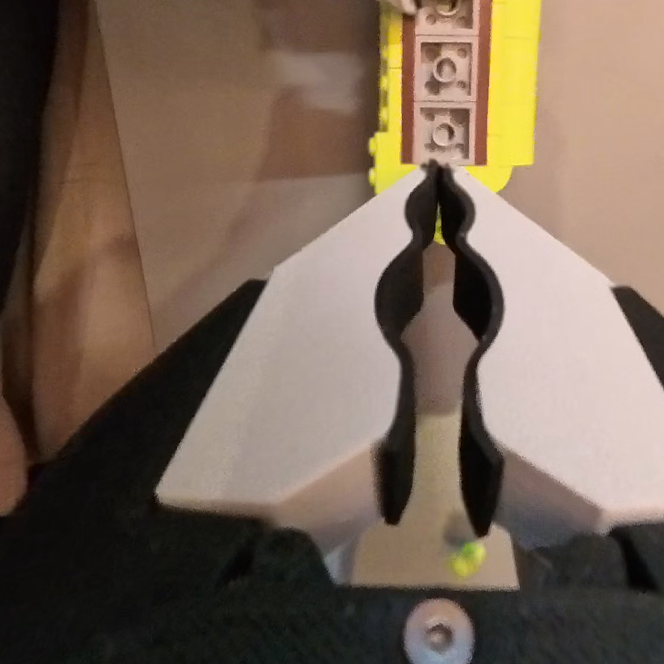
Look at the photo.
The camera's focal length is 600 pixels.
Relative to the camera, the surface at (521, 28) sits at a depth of 133 mm.
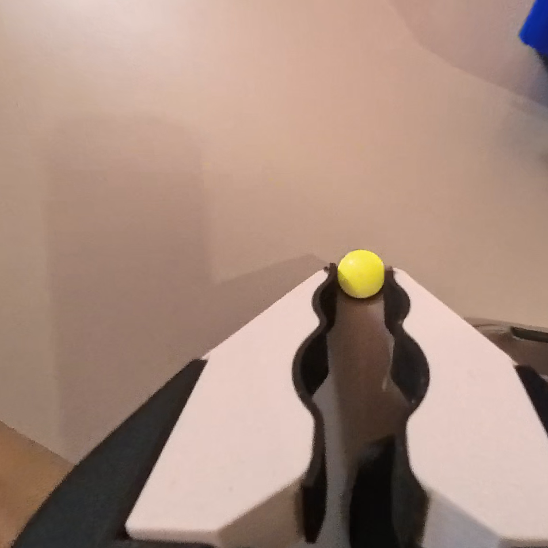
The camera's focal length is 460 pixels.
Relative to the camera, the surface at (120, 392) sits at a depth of 165 mm.
